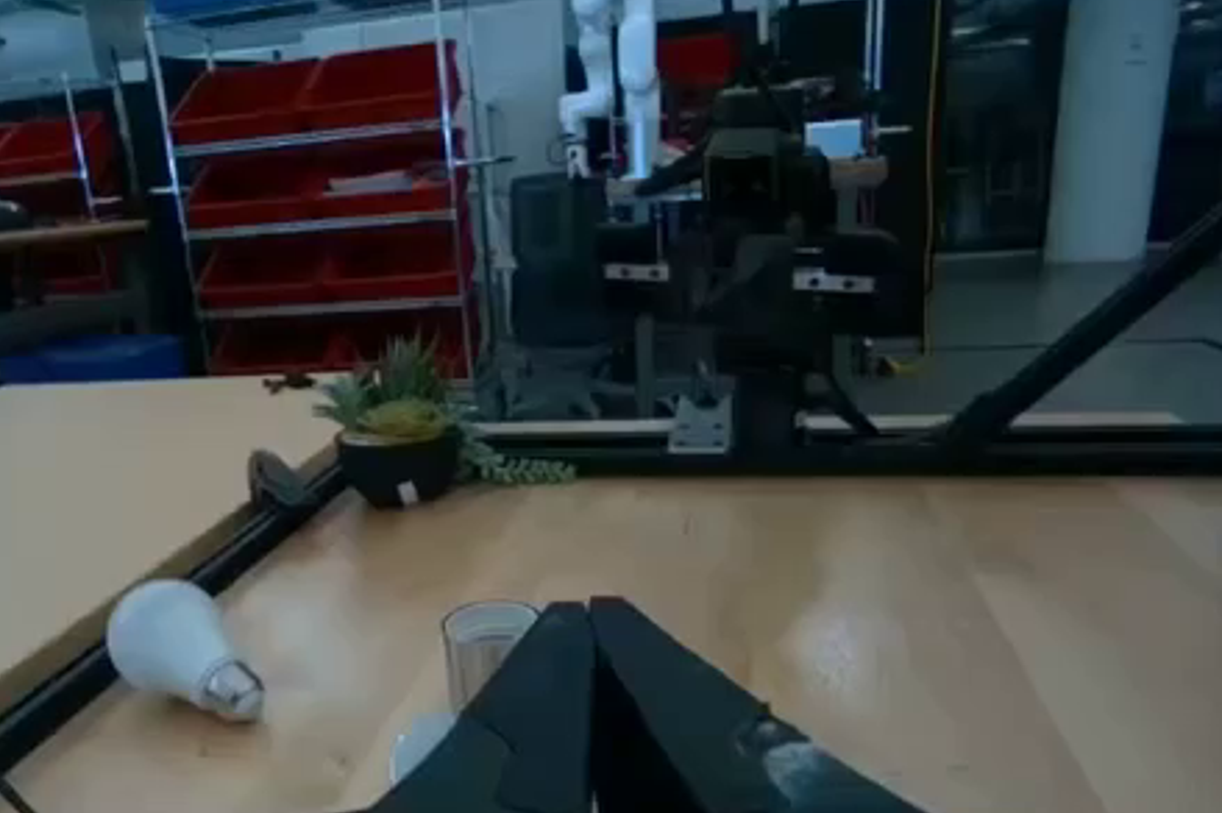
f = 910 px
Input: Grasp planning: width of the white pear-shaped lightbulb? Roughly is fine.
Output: Around 73 mm across.
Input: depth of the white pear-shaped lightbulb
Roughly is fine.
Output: Roughly 458 mm.
